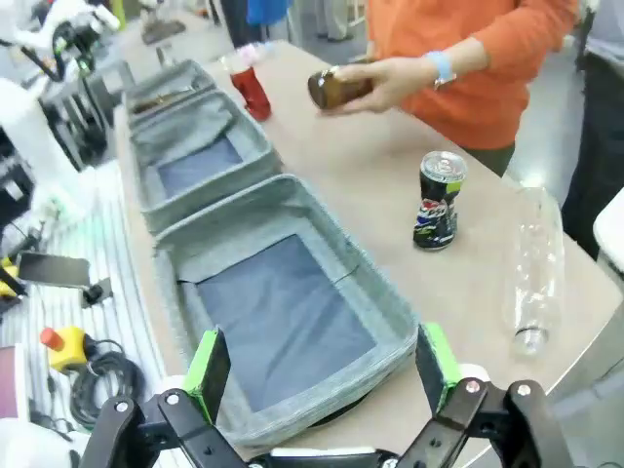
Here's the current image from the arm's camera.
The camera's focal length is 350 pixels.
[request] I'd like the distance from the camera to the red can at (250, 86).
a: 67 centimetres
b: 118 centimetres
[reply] a
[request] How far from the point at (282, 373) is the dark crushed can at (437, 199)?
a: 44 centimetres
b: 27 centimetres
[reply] b
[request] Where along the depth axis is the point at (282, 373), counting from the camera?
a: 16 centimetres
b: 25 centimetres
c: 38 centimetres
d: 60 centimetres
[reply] c
